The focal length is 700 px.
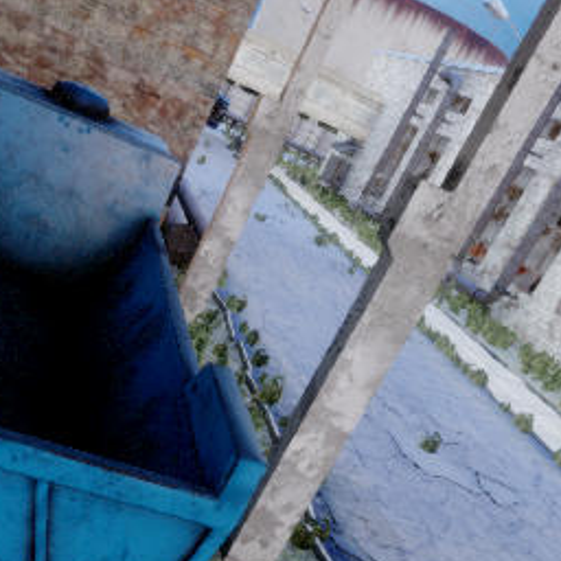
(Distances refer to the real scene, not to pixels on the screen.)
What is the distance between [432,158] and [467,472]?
41220 mm

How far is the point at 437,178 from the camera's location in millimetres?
43986

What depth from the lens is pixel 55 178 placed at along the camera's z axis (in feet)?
27.7

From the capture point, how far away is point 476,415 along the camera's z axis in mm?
18667

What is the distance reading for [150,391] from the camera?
5631 millimetres

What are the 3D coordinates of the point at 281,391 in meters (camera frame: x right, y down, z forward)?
(-0.05, 2.10, 13.15)

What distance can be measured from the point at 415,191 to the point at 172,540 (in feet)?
14.3

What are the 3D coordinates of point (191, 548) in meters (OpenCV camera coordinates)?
(-0.52, 1.54, 3.90)

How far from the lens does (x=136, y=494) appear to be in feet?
11.9

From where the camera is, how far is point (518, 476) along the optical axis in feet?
52.0

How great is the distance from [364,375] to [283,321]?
1075 cm

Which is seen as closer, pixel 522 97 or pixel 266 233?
pixel 522 97

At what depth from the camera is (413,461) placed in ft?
44.3

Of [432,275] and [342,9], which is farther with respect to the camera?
[342,9]

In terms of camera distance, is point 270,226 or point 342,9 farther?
point 270,226

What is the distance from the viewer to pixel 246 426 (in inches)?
160

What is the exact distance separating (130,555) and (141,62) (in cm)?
1117

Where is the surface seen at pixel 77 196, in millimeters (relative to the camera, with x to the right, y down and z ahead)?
(-2568, -1039, 8578)

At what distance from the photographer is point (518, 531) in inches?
517

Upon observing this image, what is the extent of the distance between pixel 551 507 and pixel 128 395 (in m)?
12.0

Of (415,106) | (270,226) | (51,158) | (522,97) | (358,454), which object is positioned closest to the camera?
(522,97)

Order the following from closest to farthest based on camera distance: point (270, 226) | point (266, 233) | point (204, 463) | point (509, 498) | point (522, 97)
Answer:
1. point (204, 463)
2. point (522, 97)
3. point (509, 498)
4. point (266, 233)
5. point (270, 226)

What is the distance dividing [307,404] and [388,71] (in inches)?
2043
